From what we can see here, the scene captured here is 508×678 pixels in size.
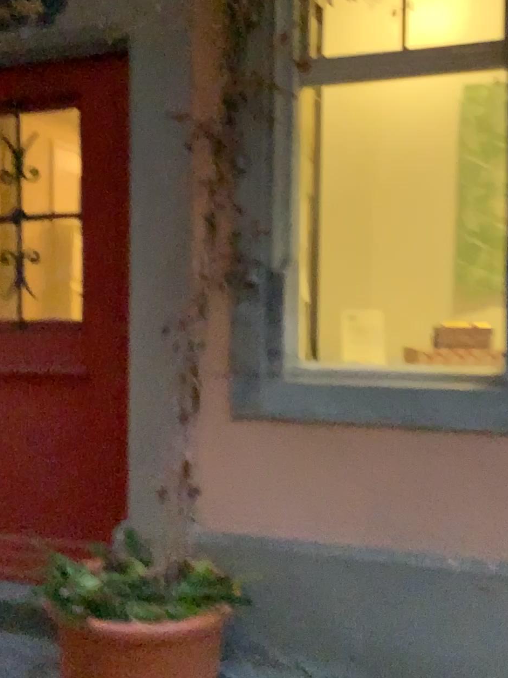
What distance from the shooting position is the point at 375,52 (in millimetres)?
2953

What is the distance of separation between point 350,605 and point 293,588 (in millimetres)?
181

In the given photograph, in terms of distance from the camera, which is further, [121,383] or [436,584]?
[121,383]

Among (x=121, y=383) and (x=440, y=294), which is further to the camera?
(x=440, y=294)

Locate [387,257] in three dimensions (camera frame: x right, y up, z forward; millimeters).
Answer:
(519, 318, 3391)

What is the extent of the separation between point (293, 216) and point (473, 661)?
57.4 inches

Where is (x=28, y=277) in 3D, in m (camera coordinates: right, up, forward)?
(-1.19, 0.32, 4.62)

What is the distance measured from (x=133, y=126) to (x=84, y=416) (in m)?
1.03

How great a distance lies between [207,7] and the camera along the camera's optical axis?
267 cm

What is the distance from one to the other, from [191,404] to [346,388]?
19.7 inches

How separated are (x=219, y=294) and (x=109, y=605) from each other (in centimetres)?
97

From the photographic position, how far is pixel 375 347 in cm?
333

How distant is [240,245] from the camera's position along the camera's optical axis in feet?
8.90

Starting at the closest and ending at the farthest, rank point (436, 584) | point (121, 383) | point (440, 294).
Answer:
point (436, 584) < point (121, 383) < point (440, 294)

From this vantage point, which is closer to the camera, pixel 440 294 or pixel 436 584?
pixel 436 584

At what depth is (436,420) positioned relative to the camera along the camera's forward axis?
2512 millimetres

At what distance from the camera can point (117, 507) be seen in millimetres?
3118

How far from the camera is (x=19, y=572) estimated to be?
3.16 metres

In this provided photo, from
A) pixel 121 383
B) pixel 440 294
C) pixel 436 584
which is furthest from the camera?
pixel 440 294

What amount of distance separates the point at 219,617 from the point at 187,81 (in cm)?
162

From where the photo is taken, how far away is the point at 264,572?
269 cm

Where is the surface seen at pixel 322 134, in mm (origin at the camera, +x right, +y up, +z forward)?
(271, 813, 3468)

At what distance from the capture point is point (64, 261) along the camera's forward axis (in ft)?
15.1
